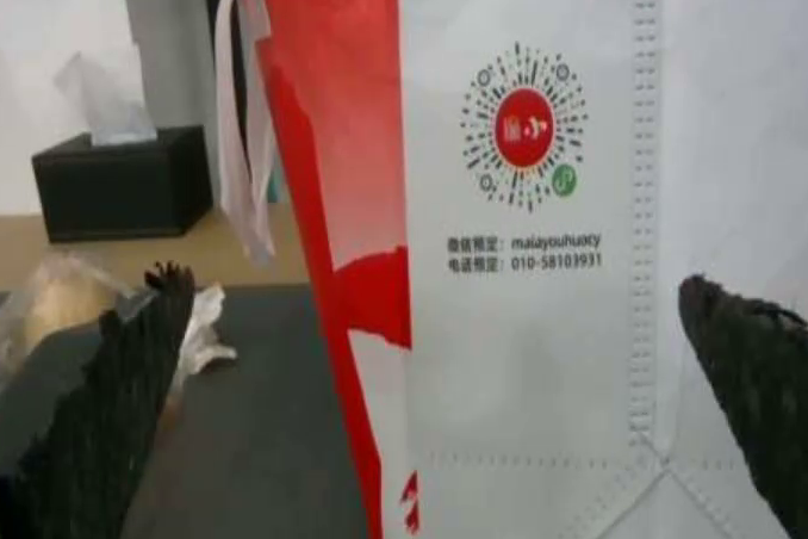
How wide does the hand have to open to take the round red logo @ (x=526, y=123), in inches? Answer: 0.8in.
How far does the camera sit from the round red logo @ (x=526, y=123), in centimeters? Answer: 21.4cm.
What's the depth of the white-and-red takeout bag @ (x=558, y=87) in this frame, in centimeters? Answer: 21.0cm.
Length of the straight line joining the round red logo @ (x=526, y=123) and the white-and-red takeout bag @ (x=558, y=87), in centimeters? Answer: 1.5cm.
